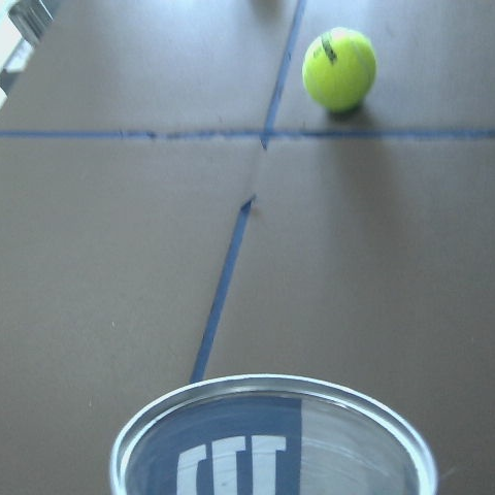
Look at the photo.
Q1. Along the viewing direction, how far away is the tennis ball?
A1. 434 mm

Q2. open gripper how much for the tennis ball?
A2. 70 mm

